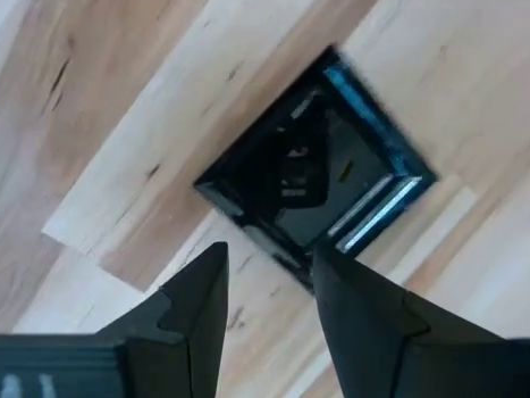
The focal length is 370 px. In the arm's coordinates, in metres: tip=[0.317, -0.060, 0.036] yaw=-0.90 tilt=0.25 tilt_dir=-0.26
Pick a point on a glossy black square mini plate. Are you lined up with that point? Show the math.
Glossy black square mini plate: at (322, 173)
Going straight down, the gripper lands at: (264, 246)
Error right in the image ~ 0.019 m
Error up in the image ~ 0.024 m
Image right, in the arm's axes = (cos(yaw), sin(yaw)) = (cos(-0.90), sin(-0.90)) = (0.622, -0.783)
Image up, in the arm's axes = (-sin(yaw), cos(yaw)) = (0.783, 0.622)
Move = error right * image right + error up * image up = 0.019 * (0.622, -0.783) + 0.024 * (0.783, 0.622) = (0.031, 0.000) m
New position = tip + move = (0.317, -0.060) + (0.031, 0.000) = (0.348, -0.060) m
Length of the move = sqrt(0.031**2 + 0.000**2) = 0.031 m
Lined up (within 0.02 m)? 0.031 >= 0.02, so no
